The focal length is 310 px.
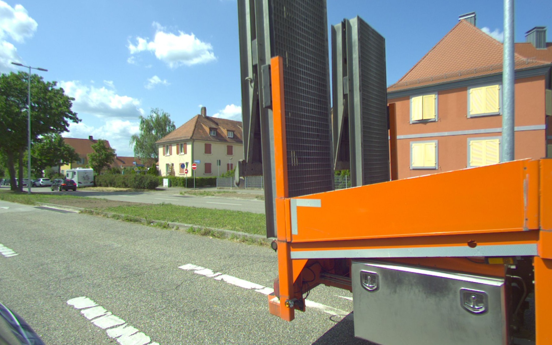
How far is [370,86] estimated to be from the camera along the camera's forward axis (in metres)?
3.70

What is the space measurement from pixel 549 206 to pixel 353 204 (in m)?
15.2

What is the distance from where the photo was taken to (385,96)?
13.3 feet

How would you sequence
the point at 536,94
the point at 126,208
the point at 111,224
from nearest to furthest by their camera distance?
the point at 111,224, the point at 126,208, the point at 536,94

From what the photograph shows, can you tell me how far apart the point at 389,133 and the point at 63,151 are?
6628cm

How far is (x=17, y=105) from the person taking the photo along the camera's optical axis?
30.3m

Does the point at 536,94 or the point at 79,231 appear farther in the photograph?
the point at 536,94

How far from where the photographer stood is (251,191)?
1125 inches

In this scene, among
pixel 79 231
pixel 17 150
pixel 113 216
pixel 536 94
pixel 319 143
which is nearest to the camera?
pixel 79 231

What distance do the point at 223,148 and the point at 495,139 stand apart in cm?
3507

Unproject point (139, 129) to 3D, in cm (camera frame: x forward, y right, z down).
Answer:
(5579, -2492, -758)

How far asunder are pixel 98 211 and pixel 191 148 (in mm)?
30536

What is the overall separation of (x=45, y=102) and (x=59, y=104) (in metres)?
0.99

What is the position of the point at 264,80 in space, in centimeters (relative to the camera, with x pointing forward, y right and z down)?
(228, -8, -66)

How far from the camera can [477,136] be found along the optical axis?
672 inches

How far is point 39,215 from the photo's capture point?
12127 mm

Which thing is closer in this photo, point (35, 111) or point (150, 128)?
point (35, 111)

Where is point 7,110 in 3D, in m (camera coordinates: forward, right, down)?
(24.23, -21.56, -4.85)

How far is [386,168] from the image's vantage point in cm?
408

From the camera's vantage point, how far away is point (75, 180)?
42.7 metres

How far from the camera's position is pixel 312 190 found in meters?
25.5

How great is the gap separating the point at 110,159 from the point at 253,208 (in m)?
38.5
